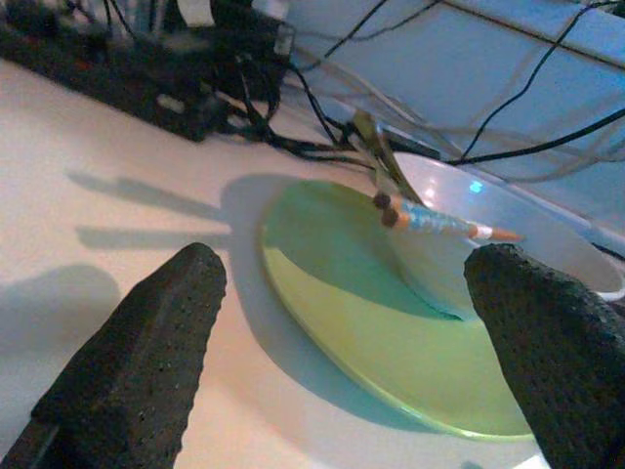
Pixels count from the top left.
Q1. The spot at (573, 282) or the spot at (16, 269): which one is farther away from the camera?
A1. I'd go with the spot at (16, 269).

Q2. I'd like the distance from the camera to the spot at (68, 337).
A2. About 16.1 cm from the camera.

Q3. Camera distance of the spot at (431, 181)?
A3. 29.5 cm from the camera.

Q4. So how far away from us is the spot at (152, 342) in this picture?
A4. 6.4 cm or so.

